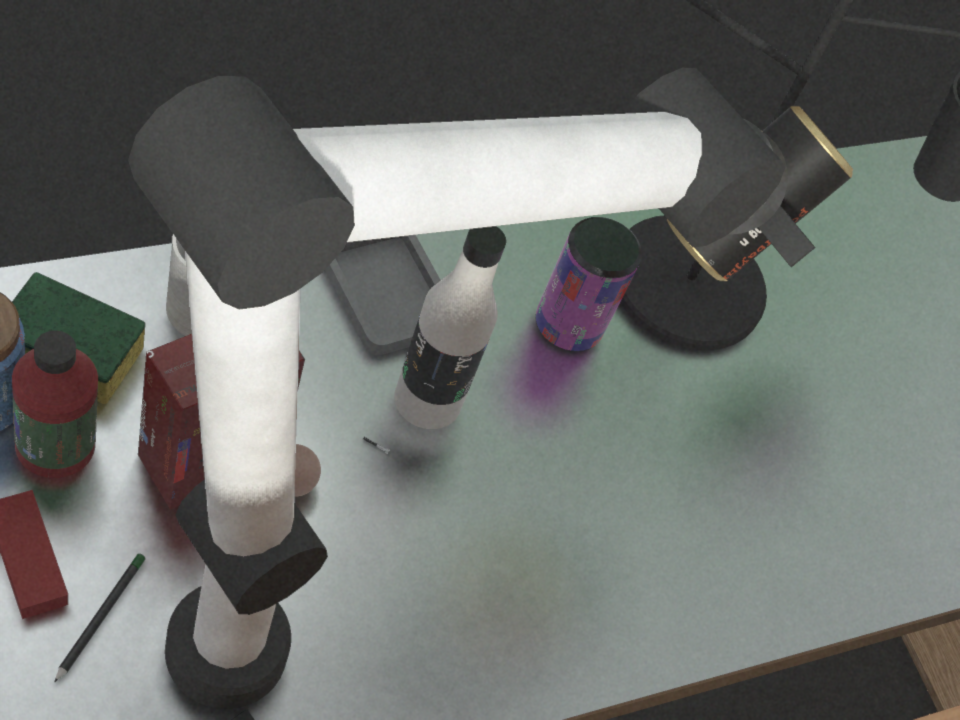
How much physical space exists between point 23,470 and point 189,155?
64.2 cm

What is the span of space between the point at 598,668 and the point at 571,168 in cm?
57.4

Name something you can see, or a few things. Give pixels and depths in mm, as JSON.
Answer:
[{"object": "block", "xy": [30, 556], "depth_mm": 1173}, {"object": "can", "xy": [588, 283], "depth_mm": 1331}]

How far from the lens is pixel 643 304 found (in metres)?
1.449

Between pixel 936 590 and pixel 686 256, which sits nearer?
pixel 936 590

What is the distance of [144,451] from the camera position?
4.068ft

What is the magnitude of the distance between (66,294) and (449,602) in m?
0.406

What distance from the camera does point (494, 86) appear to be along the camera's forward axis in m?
2.737

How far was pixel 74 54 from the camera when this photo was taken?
100.90 inches

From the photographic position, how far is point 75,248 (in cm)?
235.1

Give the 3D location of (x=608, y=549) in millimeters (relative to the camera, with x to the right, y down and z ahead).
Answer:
(109, 160, 1311)

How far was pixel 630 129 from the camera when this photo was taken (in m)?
0.832

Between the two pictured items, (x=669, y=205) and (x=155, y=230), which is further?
(x=155, y=230)

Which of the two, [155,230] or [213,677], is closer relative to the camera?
[213,677]

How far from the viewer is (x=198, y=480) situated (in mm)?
1227

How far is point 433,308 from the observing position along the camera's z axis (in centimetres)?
122.4

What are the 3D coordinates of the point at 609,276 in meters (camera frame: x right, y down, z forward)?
(0.110, -0.071, 1.321)

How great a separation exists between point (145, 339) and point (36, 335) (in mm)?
100
